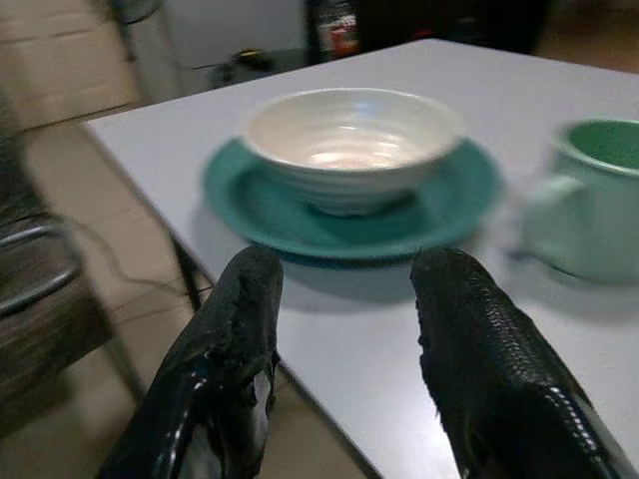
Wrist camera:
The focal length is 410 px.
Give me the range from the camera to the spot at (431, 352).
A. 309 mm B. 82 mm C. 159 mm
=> B
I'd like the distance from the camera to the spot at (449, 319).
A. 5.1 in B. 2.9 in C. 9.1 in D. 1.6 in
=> B
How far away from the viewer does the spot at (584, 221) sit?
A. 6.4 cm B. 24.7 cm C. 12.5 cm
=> B
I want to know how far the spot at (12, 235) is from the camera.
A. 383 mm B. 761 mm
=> B
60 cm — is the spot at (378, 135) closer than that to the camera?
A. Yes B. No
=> A
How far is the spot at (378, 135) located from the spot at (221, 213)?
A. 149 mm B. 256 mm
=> A
